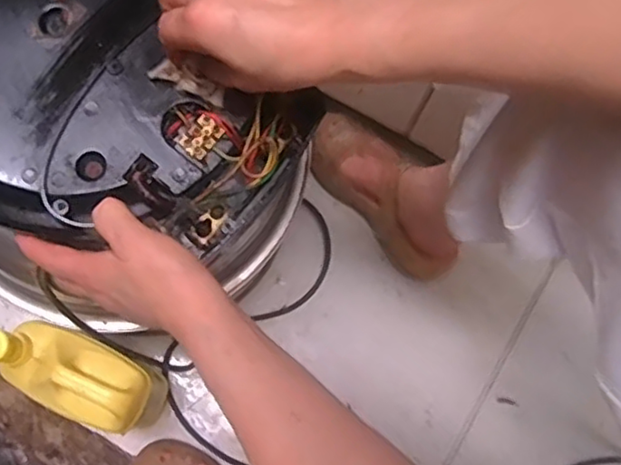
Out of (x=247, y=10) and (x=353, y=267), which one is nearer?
(x=247, y=10)

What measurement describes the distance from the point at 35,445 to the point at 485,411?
553 millimetres

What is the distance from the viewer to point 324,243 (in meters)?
0.850

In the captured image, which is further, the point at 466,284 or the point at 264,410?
the point at 466,284

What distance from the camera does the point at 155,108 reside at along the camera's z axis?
446 millimetres

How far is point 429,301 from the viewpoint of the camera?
0.846 metres

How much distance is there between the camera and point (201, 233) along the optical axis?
458mm

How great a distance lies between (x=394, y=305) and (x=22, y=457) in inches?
19.48

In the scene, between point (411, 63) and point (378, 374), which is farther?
point (378, 374)

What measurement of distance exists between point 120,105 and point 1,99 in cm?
8.0

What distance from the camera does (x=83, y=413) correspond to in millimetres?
591

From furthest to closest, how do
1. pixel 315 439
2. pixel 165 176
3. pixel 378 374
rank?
pixel 378 374 > pixel 165 176 > pixel 315 439

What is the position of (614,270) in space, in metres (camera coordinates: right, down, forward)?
(0.197, 0.025, 0.456)

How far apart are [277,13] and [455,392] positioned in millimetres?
593

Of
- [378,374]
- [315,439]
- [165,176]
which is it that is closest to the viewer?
[315,439]

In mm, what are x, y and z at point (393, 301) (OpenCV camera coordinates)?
(102, 87, 843)

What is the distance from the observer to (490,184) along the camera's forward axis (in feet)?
1.630

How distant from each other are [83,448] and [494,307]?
0.537m

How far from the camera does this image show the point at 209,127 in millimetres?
444

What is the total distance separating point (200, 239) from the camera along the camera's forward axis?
45.5cm

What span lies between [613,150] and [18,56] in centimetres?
37.7

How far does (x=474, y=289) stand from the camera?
2.789 feet

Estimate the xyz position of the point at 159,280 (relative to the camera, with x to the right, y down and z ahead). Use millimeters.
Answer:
(-93, 29, 393)
